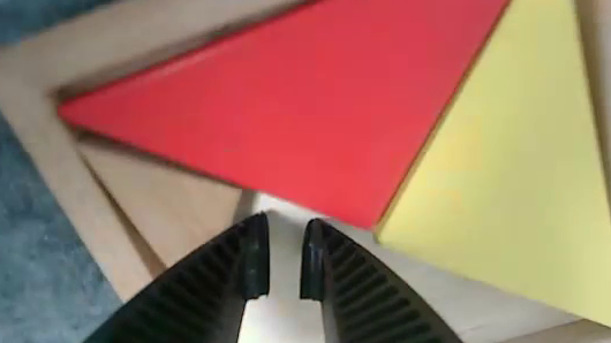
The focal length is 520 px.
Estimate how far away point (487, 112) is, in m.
0.104
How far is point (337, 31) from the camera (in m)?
0.098
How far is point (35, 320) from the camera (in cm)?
13.6
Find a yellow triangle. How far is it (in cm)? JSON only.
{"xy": [500, 204], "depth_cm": 11.3}
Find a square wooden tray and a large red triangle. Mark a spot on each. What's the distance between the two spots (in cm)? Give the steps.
Square wooden tray: pixel (137, 229), depth ≈ 12.0 cm
Large red triangle: pixel (311, 108), depth ≈ 10.4 cm
Gap across the image ≈ 4.8 cm
Depth gap = 12.0 - 10.4 = 1.6 cm
Distance = √(gap across the image² + depth gap²) = √(4.8² + 1.6²) = 5.1 cm
